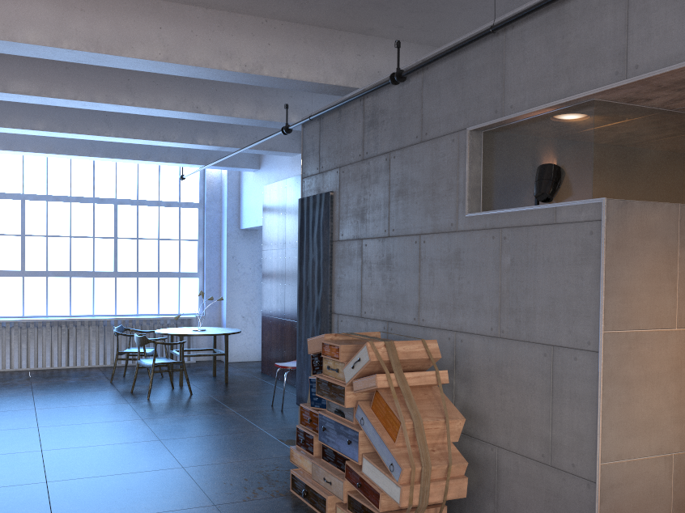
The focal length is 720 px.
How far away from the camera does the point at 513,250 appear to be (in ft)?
14.5

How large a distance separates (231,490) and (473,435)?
80.5 inches

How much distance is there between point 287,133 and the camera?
25.9 ft

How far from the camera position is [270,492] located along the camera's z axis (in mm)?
5552

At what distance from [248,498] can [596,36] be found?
3978mm

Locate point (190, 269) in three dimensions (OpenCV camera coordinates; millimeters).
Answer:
(-2876, 258, 13651)

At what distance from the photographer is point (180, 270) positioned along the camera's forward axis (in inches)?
535

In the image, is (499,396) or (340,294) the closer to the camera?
(499,396)

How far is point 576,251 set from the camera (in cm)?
392

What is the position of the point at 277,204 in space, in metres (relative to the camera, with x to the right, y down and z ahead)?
(-1.04, -0.83, 11.51)

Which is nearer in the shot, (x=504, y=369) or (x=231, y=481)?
(x=504, y=369)

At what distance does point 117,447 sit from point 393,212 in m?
3.57

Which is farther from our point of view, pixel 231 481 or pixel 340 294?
pixel 340 294

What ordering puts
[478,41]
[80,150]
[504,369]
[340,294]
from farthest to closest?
[80,150], [340,294], [478,41], [504,369]

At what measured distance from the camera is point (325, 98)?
8678 millimetres

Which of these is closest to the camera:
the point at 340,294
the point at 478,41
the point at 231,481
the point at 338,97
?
the point at 478,41

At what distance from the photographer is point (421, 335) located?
17.7 ft

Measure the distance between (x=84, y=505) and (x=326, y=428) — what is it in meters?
1.88

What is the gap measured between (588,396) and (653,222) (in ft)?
3.30

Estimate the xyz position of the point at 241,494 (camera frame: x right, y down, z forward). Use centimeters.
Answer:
(-78, 185, 549)

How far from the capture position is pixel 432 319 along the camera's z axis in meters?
5.25

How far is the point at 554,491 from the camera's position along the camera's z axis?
4014 millimetres

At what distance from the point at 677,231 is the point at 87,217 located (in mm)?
11013
